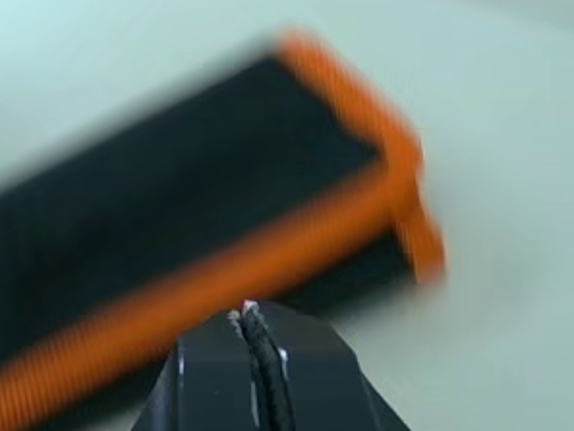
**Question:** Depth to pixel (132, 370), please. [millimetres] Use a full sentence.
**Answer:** Looking through the camera, pixel (132, 370) is about 156 mm away.

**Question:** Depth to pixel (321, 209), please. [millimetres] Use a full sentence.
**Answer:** Looking through the camera, pixel (321, 209) is about 177 mm away.

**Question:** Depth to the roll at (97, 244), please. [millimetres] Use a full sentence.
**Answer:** Looking through the camera, the roll at (97, 244) is about 181 mm away.

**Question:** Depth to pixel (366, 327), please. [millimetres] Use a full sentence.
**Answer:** Looking through the camera, pixel (366, 327) is about 166 mm away.

